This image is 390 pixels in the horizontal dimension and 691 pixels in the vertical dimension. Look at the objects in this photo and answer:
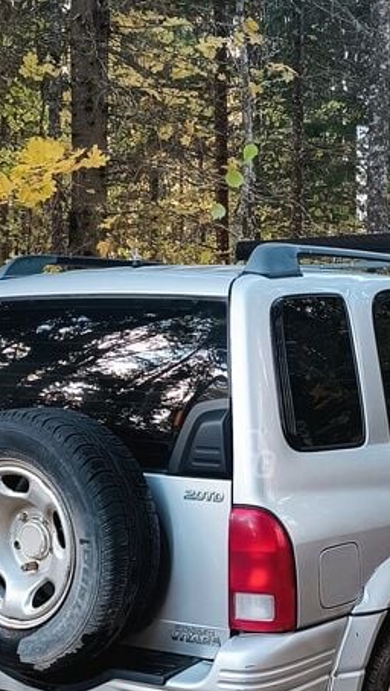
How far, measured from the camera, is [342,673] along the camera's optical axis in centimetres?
296

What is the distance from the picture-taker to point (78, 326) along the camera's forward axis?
3.35m

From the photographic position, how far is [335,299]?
11.2 feet

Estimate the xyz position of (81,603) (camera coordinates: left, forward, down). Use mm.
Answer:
(333, 2711, 760)

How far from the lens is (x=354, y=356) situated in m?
3.38

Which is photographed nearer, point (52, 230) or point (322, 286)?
point (322, 286)

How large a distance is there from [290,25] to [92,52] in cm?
823

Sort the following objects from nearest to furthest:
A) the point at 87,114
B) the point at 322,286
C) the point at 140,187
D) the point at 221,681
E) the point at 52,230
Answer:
the point at 221,681 → the point at 322,286 → the point at 87,114 → the point at 52,230 → the point at 140,187

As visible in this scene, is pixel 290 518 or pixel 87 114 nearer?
pixel 290 518

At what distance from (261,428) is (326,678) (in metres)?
0.85

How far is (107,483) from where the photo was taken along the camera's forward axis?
2.75 m

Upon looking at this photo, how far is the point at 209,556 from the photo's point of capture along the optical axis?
9.23ft

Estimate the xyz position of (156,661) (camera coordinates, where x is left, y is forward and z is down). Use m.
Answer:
(0.12, 2.85, 0.99)

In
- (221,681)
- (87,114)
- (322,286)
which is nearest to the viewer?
(221,681)

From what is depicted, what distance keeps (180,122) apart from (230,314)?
33.4 feet

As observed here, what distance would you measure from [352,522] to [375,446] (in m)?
0.36

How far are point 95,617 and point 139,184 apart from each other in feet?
35.9

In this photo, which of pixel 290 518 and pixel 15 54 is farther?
pixel 15 54

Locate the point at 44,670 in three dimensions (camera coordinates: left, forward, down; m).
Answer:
(0.45, 2.77, 0.98)

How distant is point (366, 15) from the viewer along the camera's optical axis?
15.7 meters

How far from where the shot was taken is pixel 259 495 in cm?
278

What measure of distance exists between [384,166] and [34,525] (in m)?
9.34

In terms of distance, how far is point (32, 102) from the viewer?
14539mm
